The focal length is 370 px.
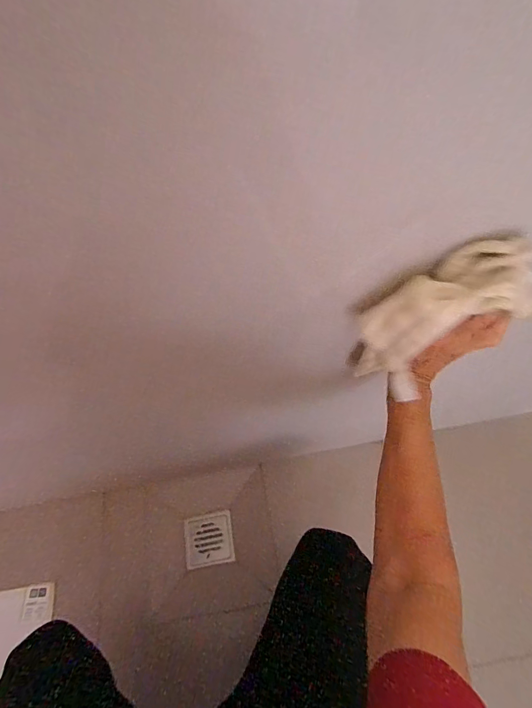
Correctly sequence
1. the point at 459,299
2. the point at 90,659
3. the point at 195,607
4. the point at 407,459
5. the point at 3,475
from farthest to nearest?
the point at 3,475
the point at 195,607
the point at 90,659
the point at 407,459
the point at 459,299

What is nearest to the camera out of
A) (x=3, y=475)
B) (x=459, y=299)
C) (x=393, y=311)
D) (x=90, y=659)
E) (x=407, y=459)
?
(x=459, y=299)

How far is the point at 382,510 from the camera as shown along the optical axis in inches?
14.30

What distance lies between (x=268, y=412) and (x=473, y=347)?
51.2 cm

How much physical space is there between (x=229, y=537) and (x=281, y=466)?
17.2cm

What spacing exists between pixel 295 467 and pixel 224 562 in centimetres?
22.7

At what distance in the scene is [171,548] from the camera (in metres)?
0.74

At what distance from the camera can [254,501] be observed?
30.42 inches

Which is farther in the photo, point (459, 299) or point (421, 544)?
point (421, 544)

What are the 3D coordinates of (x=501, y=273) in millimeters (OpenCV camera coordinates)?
(180, -62, 286)

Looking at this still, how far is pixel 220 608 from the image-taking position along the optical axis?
2.279 ft

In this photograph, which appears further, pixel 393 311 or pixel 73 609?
pixel 73 609

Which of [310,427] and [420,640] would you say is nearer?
[420,640]

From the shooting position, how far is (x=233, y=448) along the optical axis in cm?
81.4

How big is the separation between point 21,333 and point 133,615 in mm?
576

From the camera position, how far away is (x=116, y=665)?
2.107 ft

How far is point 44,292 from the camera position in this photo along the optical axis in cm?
74.3

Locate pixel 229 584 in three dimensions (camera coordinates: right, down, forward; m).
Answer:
(-0.069, 0.440, 0.715)

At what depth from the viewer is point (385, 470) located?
15.05 inches

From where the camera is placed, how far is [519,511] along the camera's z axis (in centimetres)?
84.1

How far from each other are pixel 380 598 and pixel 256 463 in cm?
49.0

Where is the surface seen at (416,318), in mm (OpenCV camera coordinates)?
(116, -27, 288)

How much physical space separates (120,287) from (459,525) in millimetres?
1022
